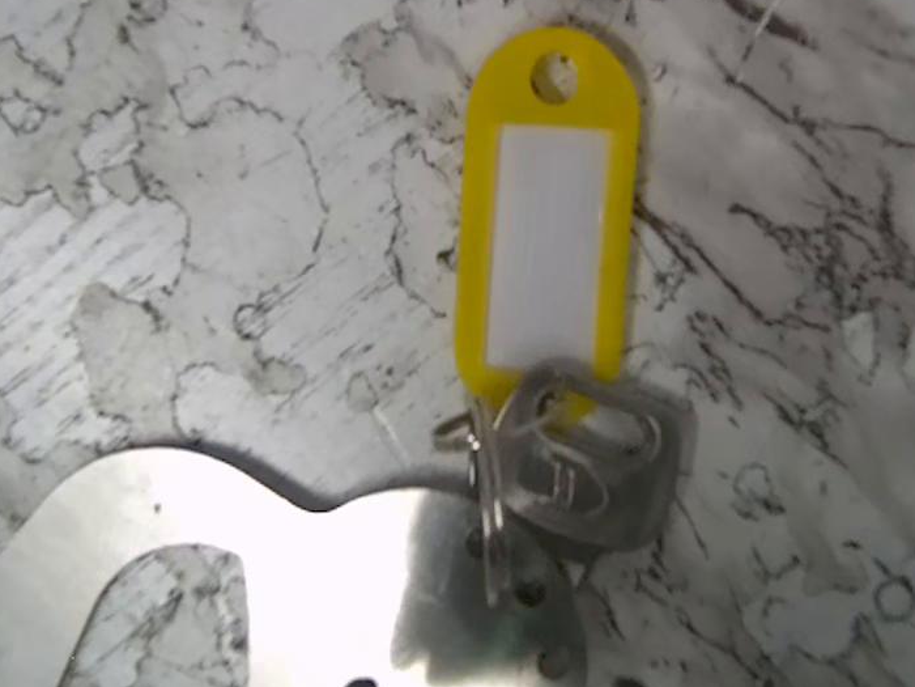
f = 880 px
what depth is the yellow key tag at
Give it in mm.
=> 114 millimetres
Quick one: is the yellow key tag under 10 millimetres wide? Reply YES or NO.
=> NO
